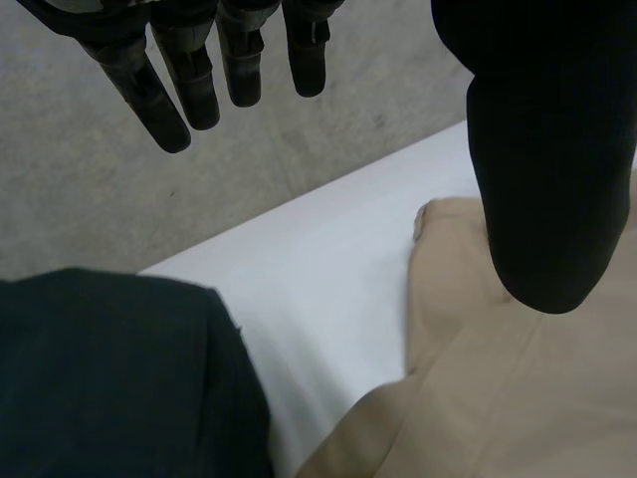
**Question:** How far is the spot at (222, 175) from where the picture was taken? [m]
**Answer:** around 0.690 metres

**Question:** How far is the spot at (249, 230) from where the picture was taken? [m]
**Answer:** around 0.680 metres

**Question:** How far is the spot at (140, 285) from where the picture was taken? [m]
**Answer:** around 0.343 metres

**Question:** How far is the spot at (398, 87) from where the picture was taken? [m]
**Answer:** around 0.774 metres

